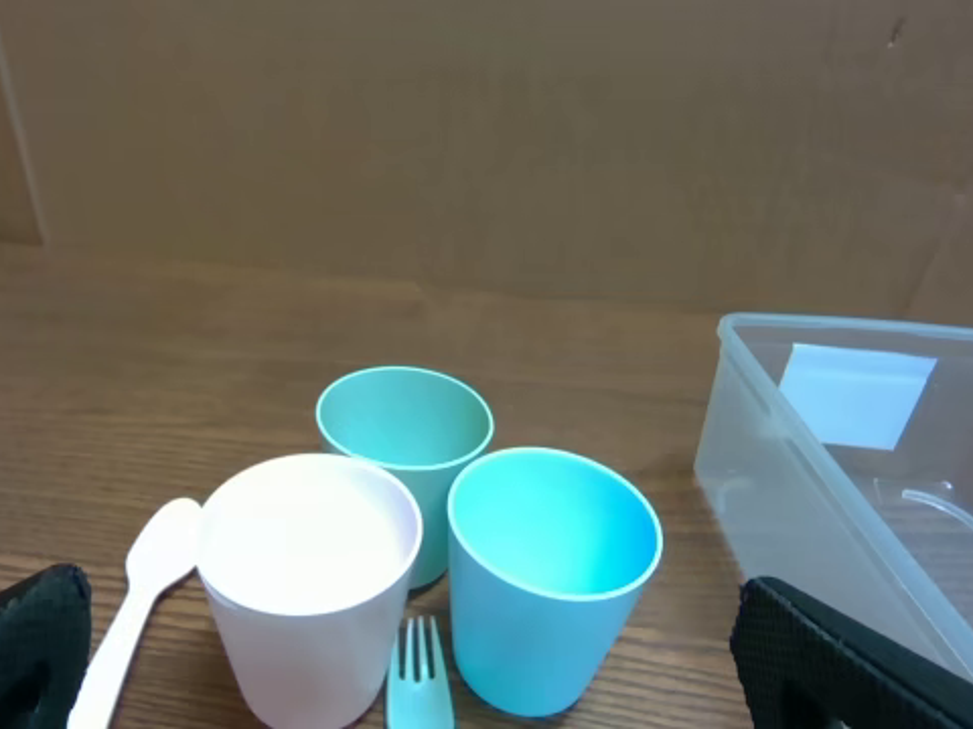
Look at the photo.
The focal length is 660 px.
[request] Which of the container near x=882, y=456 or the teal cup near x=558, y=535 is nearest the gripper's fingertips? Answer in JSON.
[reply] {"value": "teal cup"}
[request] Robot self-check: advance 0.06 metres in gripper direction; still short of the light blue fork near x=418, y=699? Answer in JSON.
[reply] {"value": true}
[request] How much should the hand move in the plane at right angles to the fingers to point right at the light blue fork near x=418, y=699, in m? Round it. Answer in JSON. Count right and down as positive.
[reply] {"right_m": 0.00, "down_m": 0.16}
